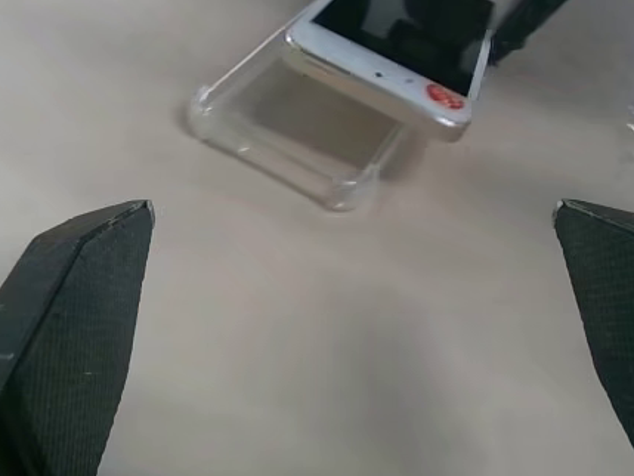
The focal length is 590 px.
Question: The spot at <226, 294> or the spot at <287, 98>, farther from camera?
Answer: spot at <287, 98>

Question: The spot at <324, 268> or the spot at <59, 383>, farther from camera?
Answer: spot at <324, 268>

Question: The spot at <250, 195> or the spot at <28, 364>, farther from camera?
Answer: spot at <250, 195>

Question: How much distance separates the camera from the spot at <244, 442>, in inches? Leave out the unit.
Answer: 4.5

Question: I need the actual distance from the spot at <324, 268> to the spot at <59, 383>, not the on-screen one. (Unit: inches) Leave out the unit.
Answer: 3.5

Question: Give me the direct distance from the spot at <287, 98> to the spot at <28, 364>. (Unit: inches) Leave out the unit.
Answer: 5.6

